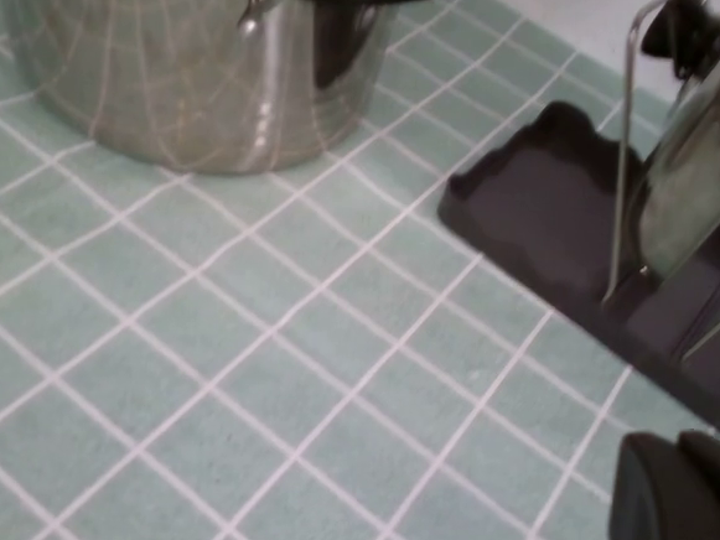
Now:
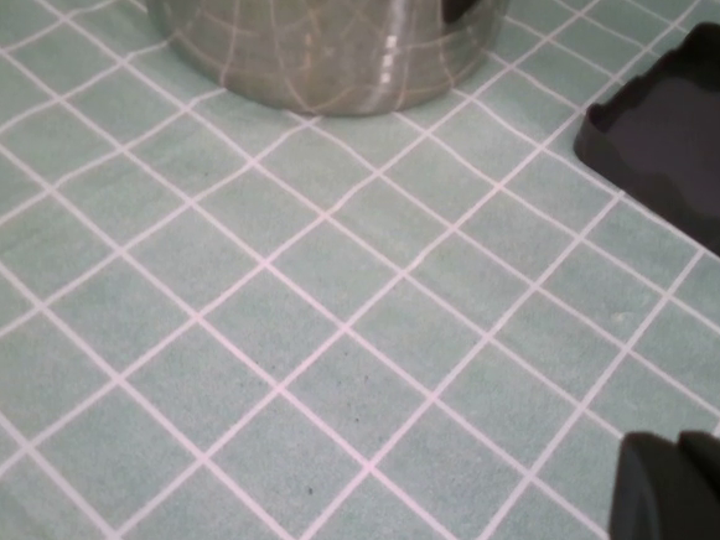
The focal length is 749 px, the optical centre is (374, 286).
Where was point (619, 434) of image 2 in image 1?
[472, 486]
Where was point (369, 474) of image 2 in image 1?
[229, 536]
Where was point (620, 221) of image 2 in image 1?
[478, 283]
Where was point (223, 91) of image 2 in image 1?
[92, 144]
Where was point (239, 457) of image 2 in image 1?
[93, 522]
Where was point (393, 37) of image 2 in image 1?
[267, 105]
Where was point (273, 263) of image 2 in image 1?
[137, 320]
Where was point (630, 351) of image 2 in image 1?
[483, 406]
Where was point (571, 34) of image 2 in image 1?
[438, 104]
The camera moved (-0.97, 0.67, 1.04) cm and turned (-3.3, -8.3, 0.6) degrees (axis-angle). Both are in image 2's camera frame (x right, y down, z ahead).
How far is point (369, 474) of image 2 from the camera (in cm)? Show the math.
In image 1: (229, 536)
Lens distortion: small
Corrected for the turn = (229, 536) rotated by (3.3, 8.3, -0.6) degrees = (343, 486)
Parallax in x = 343 - 369 = -26 px
Pixels from centre = 343 - 374 = -31 px
Depth = (focal length * move right - pixels from centre * move ahead) / parallax = (749 * (-0.97) - (-31) * 1.04) / (-26) = (-726.53 - (-32.24)) / (-26) = -694.29 / (-26) = 26.7 cm
